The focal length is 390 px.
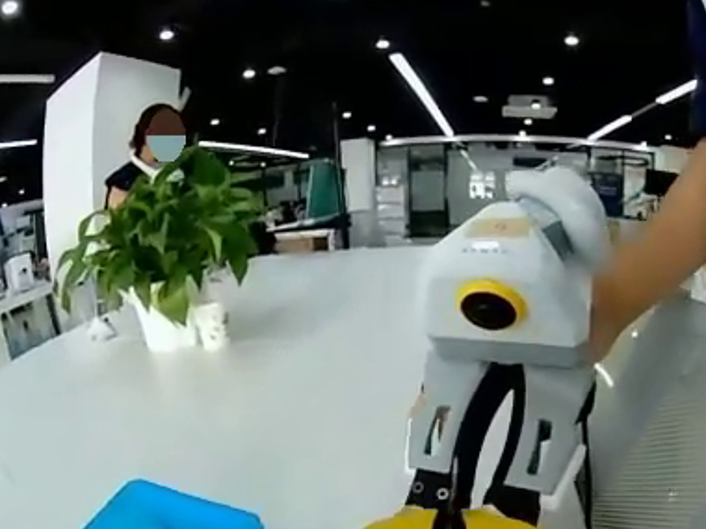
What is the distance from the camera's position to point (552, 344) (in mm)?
144

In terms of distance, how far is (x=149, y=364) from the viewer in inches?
23.47

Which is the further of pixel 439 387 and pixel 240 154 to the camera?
pixel 240 154

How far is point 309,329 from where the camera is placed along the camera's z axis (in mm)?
696

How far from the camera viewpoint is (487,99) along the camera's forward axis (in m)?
4.739

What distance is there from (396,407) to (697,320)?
0.304 meters

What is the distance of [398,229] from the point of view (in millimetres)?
5360

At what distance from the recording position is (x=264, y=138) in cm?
504.3

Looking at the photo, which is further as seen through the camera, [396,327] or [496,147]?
[496,147]

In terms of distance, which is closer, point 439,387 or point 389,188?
point 439,387

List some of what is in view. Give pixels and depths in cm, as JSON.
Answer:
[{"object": "potted plant", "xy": [160, 240], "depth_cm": 51.2}]

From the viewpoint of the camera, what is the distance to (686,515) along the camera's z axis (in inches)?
5.22

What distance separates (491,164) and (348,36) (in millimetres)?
2673

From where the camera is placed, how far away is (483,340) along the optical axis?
16.1 cm

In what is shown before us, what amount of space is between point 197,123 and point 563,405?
533.8 centimetres

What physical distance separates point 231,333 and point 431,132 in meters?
4.991

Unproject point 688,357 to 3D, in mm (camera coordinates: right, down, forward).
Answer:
(224, 55, 188)

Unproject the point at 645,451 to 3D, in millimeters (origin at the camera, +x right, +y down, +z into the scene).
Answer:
(199, 126, 192)
